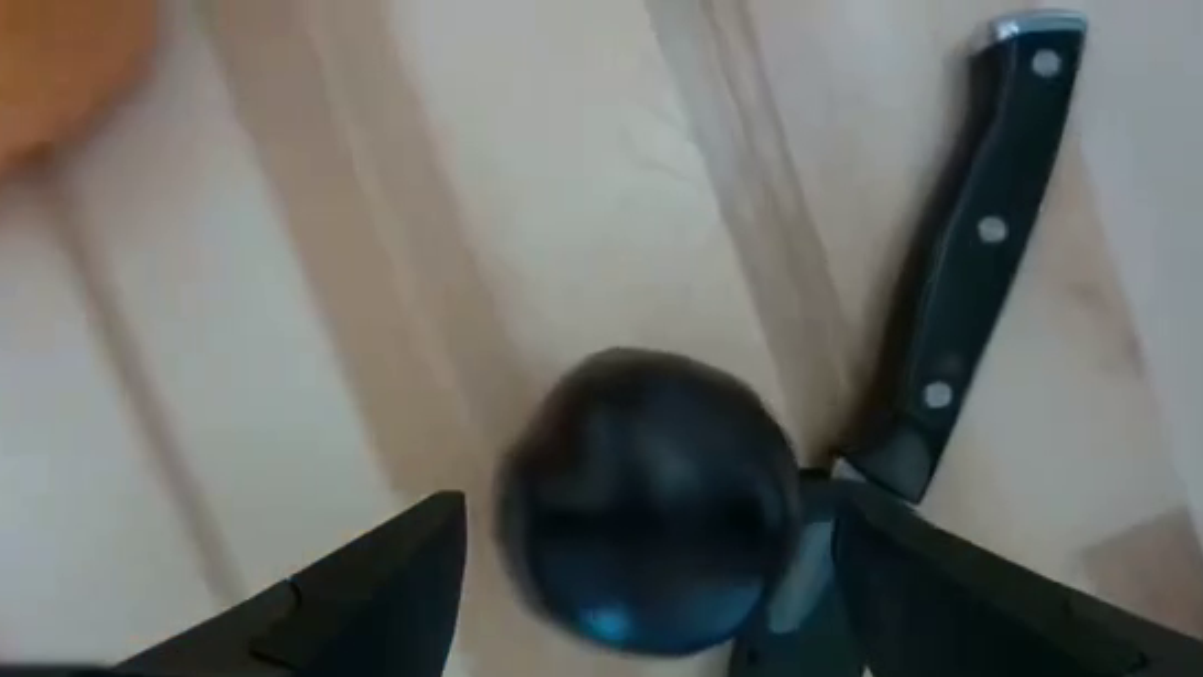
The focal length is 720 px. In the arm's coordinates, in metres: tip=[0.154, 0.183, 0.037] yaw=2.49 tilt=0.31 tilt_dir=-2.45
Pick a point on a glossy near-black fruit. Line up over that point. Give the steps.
Glossy near-black fruit: pixel (651, 477)
Where the gripper would land: (656, 523)
Offset right in the picture ≈ 0.000 m
Offset up in the picture ≈ 0.007 m
Picture right, in the arm's axes = (cos(yaw), sin(yaw)) = (cos(2.49), sin(2.49)) = (-0.795, 0.606)
Picture up, in the arm's axes = (-sin(yaw), cos(yaw)) = (-0.606, -0.795)
Move = offset right × picture right + offset up × picture up = 0.000 × (-0.795, 0.606) + 0.007 × (-0.606, -0.795) = (-0.004, -0.006) m
New position = tip + move = (0.154, 0.183) + (-0.004, -0.006) = (0.150, 0.177) m
Distance to move = √((-0.004)² + (-0.006)²) = 0.007 m
Lined up to begin with (within 0.02 m)? 0.007 < 0.02, so yes
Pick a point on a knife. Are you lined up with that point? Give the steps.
Knife: pixel (796, 662)
Where the gripper would land: (656, 523)
Offset right in the picture ≈ 0.036 m
Offset up in the picture ≈ -0.037 m
Picture right, in the arm's axes = (cos(yaw), sin(yaw)) = (cos(2.49), sin(2.49)) = (-0.795, 0.606)
Picture up, in the arm's axes = (-sin(yaw), cos(yaw)) = (-0.606, -0.795)
Move = offset right × picture right + offset up × picture up = 0.036 × (-0.795, 0.606) + (-0.037) × (-0.606, -0.795) = (-0.006, 0.051) m
New position = tip + move = (0.154, 0.183) + (-0.006, 0.051) = (0.148, 0.234) m
Distance to move = √((-0.006)² + 0.051²) = 0.051 m
Lined up (within 0.02 m)? 0.051 ≥ 0.02, so no
